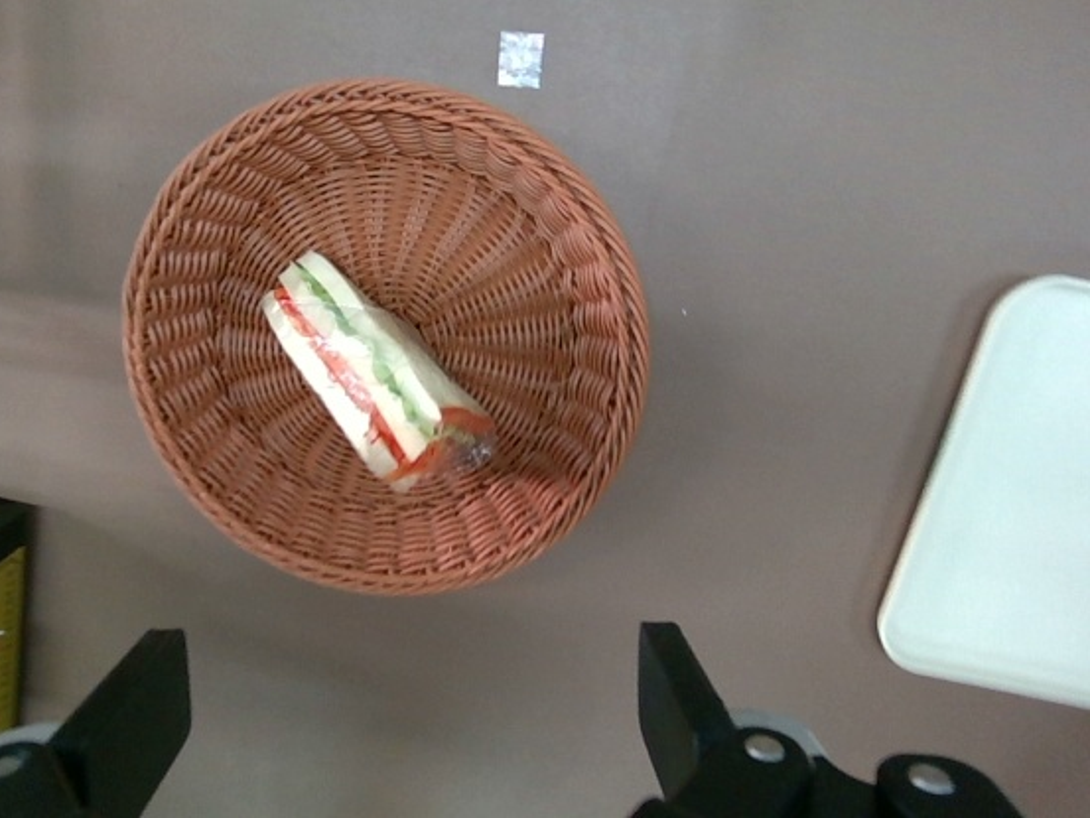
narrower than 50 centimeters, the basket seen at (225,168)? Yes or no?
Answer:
yes
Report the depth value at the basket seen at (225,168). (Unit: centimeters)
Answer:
40.4 centimeters
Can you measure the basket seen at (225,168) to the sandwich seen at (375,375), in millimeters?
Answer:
137 millimeters
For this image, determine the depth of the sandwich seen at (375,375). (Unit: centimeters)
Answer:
38.8 centimeters
